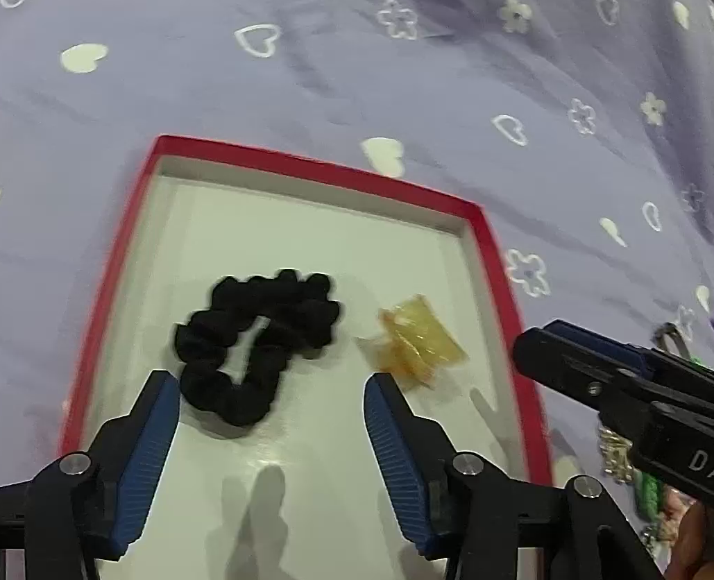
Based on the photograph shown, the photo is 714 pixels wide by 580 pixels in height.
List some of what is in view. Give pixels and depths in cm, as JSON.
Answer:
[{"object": "black scrunchie", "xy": [257, 345], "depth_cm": 18.1}]

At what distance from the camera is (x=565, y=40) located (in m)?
0.39

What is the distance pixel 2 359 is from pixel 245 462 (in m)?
0.12

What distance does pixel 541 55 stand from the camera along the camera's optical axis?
0.40 m

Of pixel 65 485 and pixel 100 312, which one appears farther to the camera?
pixel 100 312

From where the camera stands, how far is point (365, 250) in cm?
25.3

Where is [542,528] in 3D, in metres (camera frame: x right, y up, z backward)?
(0.040, -0.047, -0.071)

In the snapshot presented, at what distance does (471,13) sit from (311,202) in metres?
0.29

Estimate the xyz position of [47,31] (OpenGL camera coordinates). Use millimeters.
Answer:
(-239, 213, -230)

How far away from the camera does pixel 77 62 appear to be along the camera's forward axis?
23.1cm

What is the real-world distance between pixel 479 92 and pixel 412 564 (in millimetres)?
383

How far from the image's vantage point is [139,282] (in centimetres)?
18.5

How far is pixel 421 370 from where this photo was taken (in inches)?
7.86

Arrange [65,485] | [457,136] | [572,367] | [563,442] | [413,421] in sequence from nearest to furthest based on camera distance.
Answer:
1. [65,485]
2. [413,421]
3. [572,367]
4. [563,442]
5. [457,136]

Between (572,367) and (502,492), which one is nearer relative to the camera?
(502,492)

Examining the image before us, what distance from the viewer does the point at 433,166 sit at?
325 mm

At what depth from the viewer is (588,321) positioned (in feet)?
0.99

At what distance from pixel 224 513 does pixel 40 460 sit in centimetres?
7.8
